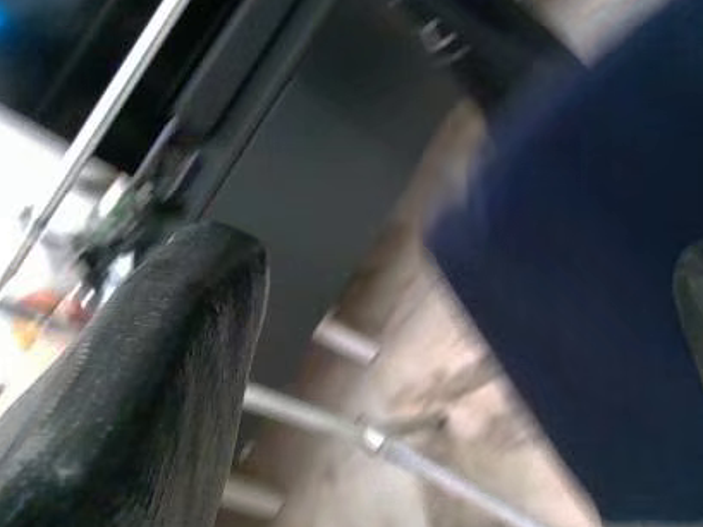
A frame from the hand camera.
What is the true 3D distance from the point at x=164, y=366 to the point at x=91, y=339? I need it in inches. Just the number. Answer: 0.3
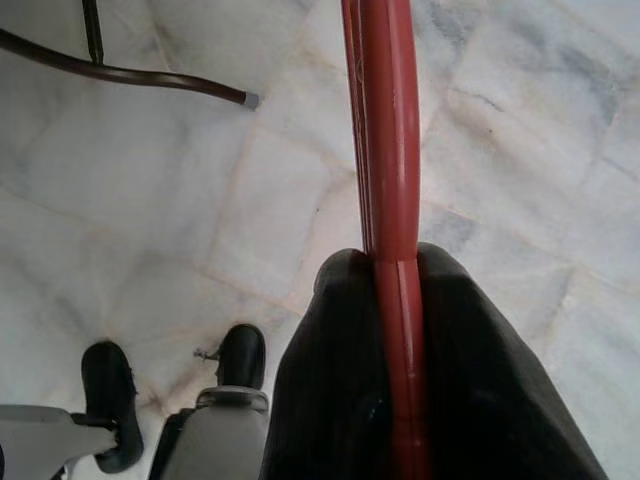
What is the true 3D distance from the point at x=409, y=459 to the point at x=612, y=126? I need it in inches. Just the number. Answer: 32.5
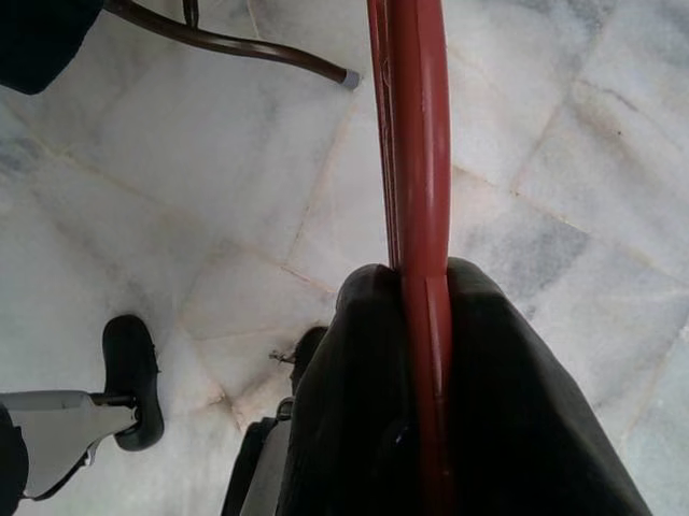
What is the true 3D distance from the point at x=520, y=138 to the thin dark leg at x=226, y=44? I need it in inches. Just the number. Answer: 16.7
